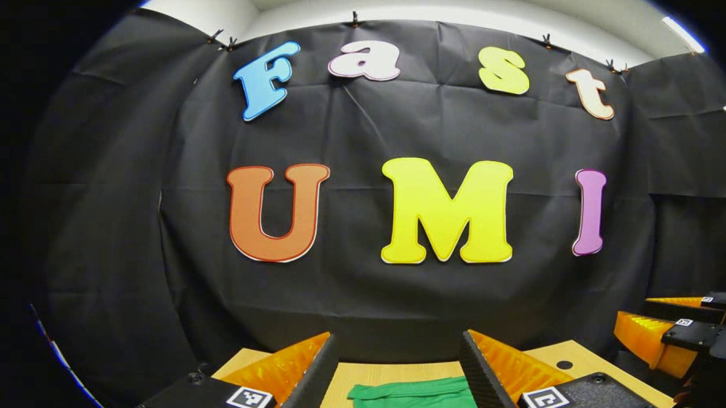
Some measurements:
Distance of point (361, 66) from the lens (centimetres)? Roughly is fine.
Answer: About 66cm.
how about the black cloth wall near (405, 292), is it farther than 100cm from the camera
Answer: nope
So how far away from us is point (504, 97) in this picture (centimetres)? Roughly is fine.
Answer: Roughly 61cm from the viewpoint.
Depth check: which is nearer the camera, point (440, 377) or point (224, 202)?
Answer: Going with point (440, 377).
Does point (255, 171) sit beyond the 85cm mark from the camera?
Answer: nope
